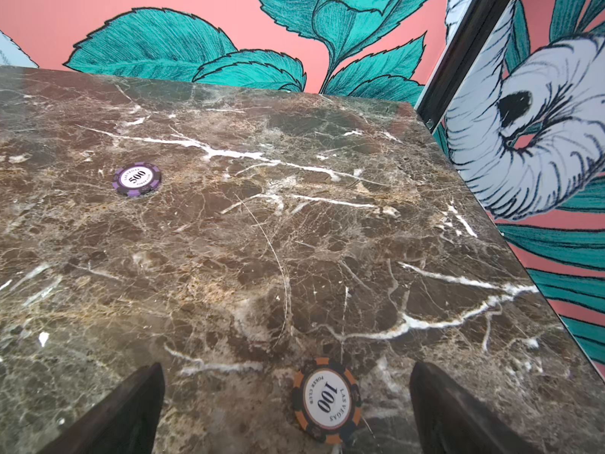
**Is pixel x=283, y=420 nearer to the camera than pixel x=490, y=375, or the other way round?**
Pixel x=283, y=420 is closer.

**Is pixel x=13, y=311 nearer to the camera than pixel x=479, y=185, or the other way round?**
Pixel x=13, y=311 is closer.

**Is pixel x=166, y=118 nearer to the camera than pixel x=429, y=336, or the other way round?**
Pixel x=429, y=336 is closer.

